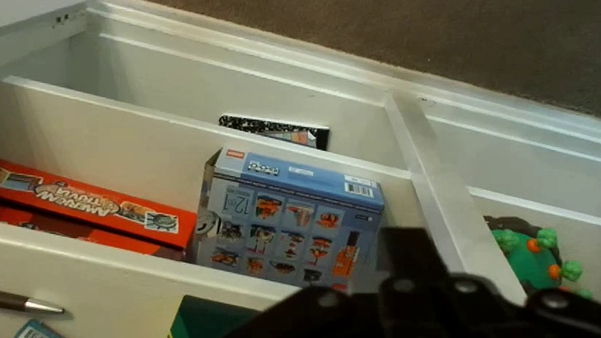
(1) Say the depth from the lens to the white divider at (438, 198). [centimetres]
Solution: about 52 centimetres
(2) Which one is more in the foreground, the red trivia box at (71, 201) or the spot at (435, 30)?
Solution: the red trivia box at (71, 201)
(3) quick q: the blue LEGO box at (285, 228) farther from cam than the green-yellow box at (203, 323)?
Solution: yes
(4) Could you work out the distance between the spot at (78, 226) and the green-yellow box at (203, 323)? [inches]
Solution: about 12 inches
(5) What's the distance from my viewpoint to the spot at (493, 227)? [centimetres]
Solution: about 61 centimetres
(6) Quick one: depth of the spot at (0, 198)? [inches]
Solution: about 23 inches
